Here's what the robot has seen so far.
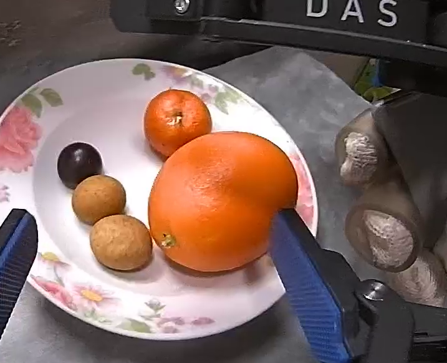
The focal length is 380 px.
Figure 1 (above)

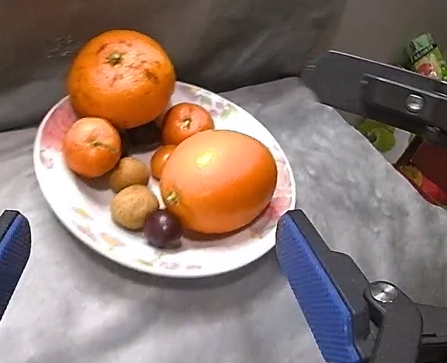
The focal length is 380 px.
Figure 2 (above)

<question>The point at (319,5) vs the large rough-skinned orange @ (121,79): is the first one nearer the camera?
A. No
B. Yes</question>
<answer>A. No</answer>
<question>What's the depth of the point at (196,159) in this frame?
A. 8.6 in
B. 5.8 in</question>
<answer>A. 8.6 in</answer>
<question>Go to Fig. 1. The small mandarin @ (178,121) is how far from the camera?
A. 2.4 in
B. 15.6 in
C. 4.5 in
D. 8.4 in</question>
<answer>D. 8.4 in</answer>
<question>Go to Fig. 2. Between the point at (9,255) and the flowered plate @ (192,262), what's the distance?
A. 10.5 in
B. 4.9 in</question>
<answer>B. 4.9 in</answer>
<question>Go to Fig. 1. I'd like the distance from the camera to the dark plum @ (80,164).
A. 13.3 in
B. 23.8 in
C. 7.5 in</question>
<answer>C. 7.5 in</answer>
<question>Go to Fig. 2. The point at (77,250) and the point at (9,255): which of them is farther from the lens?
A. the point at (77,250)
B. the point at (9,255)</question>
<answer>A. the point at (77,250)</answer>
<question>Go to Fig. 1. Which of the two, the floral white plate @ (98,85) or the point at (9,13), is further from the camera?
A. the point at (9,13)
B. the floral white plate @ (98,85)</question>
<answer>B. the floral white plate @ (98,85)</answer>
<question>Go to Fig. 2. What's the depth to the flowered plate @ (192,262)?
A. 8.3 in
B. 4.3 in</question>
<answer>A. 8.3 in</answer>
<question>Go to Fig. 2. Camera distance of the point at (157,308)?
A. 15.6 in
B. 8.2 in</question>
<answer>B. 8.2 in</answer>
